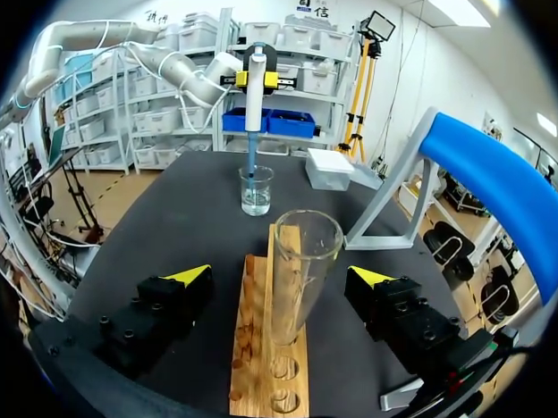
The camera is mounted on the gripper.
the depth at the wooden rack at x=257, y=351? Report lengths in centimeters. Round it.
about 16 cm
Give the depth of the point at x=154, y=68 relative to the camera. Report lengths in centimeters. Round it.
about 37 cm
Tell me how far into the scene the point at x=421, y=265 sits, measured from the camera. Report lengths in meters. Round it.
about 0.29 m
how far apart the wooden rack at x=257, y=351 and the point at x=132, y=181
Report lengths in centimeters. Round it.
about 240 cm
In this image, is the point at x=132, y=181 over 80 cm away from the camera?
yes
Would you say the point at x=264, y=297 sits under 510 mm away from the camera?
yes
